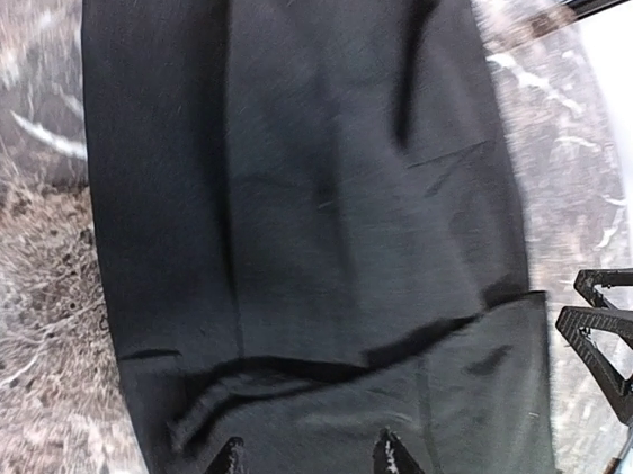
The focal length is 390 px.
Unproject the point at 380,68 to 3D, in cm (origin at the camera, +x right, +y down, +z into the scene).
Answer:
(3.6, -9.3, 19.9)

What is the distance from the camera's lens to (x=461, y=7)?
0.795 ft

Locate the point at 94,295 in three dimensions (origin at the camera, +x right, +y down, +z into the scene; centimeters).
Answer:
(-8.2, 2.1, 12.5)

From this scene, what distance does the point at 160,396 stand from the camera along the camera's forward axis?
0.13 meters

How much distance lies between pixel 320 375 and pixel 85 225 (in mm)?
113

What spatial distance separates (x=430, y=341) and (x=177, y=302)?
124mm

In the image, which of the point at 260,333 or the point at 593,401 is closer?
the point at 260,333

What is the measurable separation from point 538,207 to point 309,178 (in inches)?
8.80

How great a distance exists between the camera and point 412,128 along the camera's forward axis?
0.628ft

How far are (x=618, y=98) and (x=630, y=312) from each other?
0.48 metres

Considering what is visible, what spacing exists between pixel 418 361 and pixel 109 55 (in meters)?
0.20

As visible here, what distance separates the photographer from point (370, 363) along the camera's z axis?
0.555 ft

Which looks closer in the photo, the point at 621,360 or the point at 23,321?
the point at 23,321

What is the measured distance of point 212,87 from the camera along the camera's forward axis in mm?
149

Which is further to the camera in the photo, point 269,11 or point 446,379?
point 446,379

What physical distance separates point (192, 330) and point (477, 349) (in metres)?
0.16

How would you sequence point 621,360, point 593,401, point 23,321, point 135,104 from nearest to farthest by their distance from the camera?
1. point 23,321
2. point 135,104
3. point 593,401
4. point 621,360

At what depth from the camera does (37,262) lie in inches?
4.51

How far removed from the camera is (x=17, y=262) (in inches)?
4.35

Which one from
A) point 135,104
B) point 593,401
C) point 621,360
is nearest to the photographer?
point 135,104

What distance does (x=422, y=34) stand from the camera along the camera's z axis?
21.3 centimetres

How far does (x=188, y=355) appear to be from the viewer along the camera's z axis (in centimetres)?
13.7

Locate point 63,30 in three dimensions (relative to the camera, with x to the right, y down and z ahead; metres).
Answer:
(-0.104, -0.087, 0.121)
